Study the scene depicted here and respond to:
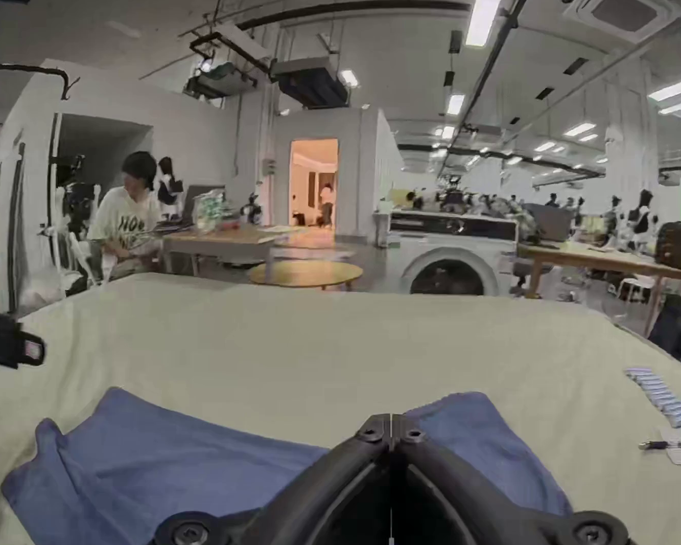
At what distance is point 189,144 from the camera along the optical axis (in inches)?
188.44

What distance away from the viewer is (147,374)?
0.444 metres

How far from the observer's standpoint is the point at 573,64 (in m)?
4.318

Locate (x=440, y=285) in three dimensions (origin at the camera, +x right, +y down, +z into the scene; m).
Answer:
(0.457, 0.058, 1.273)

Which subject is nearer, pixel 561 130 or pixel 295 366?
pixel 295 366

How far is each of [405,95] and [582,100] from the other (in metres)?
4.770

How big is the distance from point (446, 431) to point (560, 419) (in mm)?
188

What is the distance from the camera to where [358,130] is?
578.9 centimetres

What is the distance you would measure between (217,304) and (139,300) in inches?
11.88

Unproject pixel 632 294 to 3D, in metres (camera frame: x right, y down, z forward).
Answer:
(3.027, 0.179, 1.966)

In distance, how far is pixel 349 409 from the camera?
38.4 centimetres

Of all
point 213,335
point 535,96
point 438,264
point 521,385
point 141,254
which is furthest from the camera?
point 535,96

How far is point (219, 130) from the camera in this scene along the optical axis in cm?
547.4

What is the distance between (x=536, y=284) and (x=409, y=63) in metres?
7.819

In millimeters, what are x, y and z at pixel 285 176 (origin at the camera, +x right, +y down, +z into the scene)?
(-1282, -2175, 6363)

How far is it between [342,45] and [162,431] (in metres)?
7.943

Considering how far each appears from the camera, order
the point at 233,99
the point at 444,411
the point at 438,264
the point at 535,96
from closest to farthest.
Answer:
the point at 444,411 < the point at 438,264 < the point at 233,99 < the point at 535,96

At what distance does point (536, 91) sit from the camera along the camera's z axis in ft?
19.988

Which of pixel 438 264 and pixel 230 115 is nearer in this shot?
pixel 438 264

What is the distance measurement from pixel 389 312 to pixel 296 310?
26.0 centimetres

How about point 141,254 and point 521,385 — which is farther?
point 141,254

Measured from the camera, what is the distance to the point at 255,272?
1.880m

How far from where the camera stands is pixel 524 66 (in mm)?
5222
